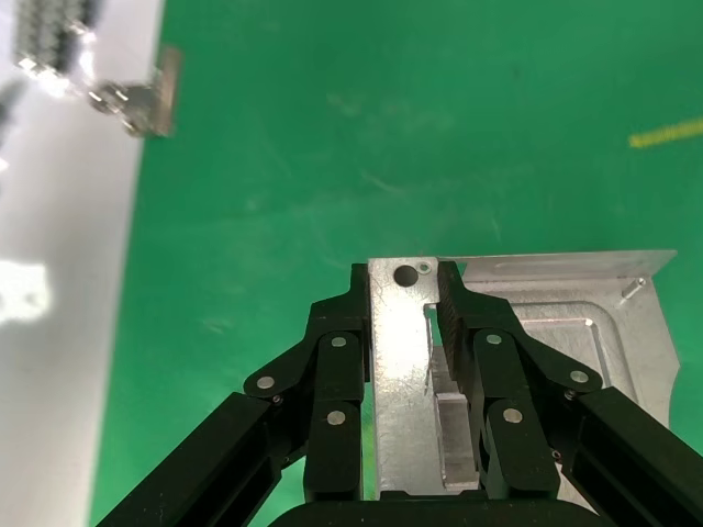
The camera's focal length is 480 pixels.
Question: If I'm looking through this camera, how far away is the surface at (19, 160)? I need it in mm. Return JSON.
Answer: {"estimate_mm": 606}

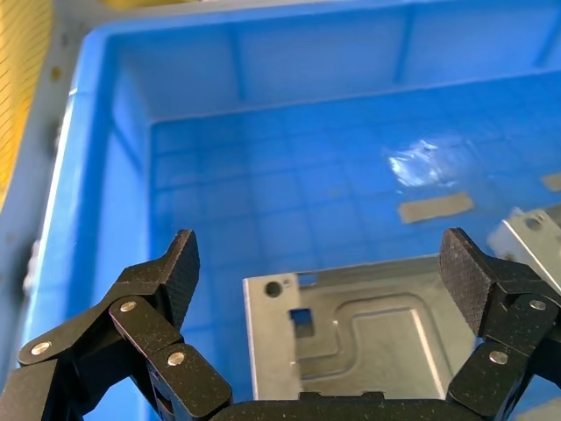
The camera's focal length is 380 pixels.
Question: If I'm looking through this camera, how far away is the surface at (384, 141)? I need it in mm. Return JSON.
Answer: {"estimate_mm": 279}

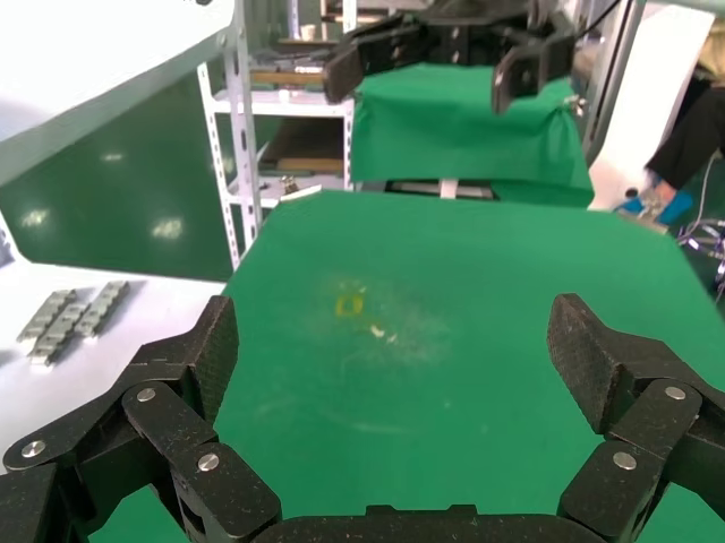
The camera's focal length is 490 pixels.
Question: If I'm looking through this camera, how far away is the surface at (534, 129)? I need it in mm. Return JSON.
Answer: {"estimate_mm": 1568}

